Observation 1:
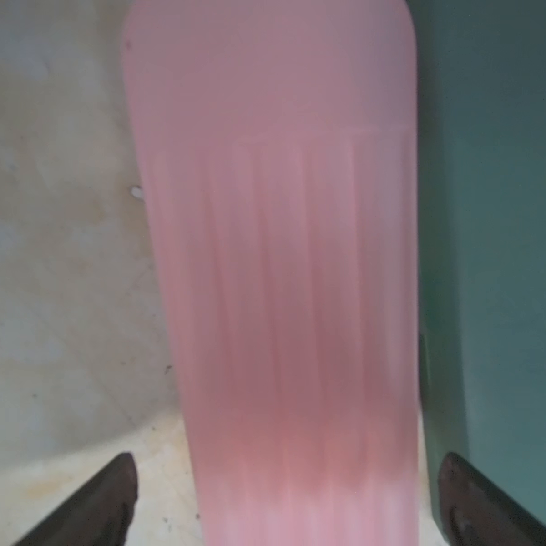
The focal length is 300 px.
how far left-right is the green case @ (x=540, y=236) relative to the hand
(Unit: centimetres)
right 8.2

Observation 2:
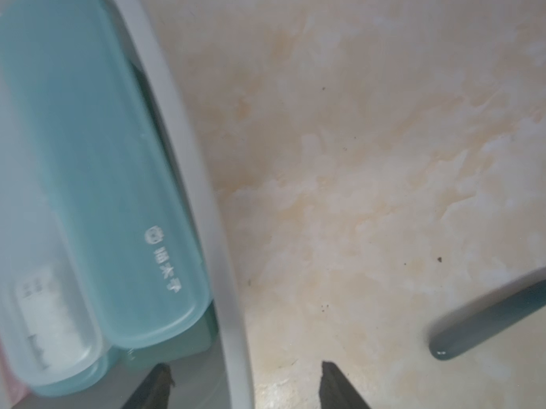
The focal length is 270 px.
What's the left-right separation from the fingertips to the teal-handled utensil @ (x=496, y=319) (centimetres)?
right 16.2

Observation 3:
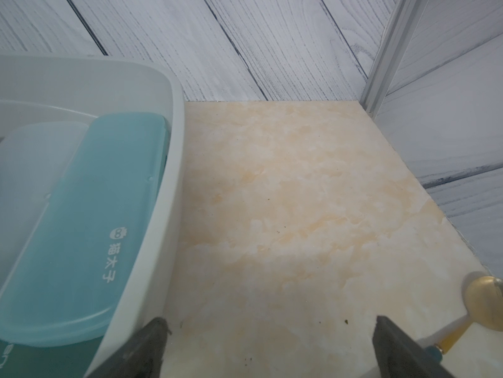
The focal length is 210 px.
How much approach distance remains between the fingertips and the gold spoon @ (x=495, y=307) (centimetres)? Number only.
5.7

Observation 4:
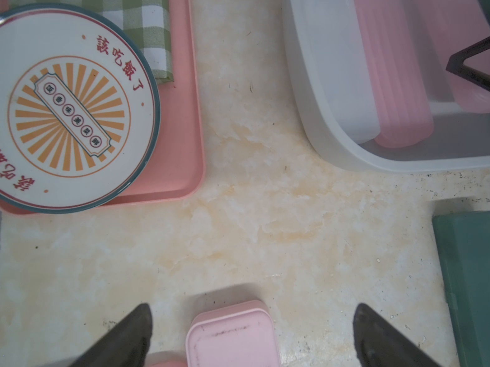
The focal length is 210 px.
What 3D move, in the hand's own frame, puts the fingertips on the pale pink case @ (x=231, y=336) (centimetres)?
left 1.4, then down 12.7, then forward 6.1

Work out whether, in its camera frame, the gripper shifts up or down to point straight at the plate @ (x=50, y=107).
up

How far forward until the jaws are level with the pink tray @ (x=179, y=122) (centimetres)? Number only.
20.1

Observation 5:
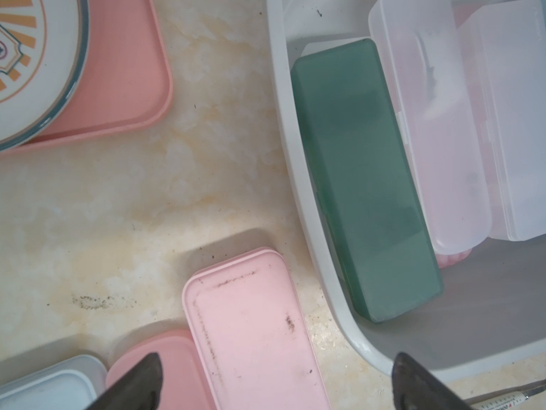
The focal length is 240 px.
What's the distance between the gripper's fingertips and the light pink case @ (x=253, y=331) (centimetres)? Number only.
10.3

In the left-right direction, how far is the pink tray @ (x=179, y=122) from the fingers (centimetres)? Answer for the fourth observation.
left 8.1

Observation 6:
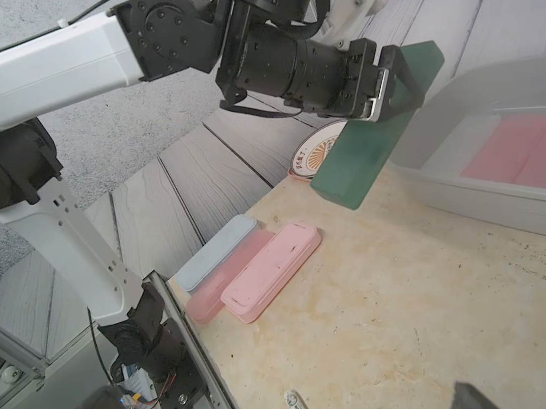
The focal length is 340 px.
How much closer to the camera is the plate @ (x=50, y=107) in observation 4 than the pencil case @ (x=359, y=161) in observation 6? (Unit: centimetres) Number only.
15.5

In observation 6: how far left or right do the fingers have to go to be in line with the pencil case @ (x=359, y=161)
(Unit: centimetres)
right 8.0

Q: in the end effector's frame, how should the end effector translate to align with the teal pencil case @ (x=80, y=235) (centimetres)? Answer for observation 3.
left 13.1, then up 0.2

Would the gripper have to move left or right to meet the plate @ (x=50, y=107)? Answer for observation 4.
left

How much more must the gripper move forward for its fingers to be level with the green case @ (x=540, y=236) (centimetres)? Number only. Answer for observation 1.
2.9

